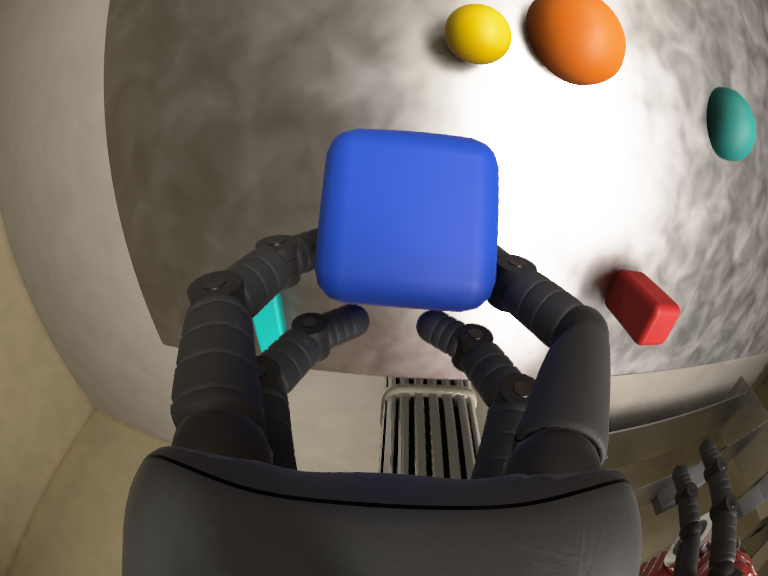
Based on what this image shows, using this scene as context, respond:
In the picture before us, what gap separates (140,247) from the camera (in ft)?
1.034

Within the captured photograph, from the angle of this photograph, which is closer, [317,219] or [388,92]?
[388,92]

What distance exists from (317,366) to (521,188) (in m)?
0.328

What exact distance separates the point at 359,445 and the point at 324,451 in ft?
1.068

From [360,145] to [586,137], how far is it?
10.74 inches

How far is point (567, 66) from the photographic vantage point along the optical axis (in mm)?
175

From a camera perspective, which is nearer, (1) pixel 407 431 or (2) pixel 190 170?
(2) pixel 190 170

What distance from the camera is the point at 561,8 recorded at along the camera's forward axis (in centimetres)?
13.8

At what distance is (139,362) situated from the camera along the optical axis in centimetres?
179.2

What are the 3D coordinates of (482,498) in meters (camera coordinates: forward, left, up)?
(0.030, -0.012, -0.026)

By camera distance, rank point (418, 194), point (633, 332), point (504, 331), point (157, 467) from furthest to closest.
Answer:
point (504, 331)
point (633, 332)
point (418, 194)
point (157, 467)

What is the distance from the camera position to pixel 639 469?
2.237 m

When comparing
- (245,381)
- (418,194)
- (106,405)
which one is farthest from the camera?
(106,405)

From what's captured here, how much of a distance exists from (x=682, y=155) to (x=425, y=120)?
0.318m

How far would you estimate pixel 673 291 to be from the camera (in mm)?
301

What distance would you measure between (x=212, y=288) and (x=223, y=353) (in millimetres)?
28

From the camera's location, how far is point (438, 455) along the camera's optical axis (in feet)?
1.915

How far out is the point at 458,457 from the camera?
0.578 m

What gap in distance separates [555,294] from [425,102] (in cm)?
21.9

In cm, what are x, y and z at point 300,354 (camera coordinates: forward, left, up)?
(11.2, 3.2, -2.6)

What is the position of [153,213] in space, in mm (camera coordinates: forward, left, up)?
(290, 282, 91)

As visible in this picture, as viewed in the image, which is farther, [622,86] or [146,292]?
[146,292]

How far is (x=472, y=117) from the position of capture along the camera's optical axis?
0.231 m
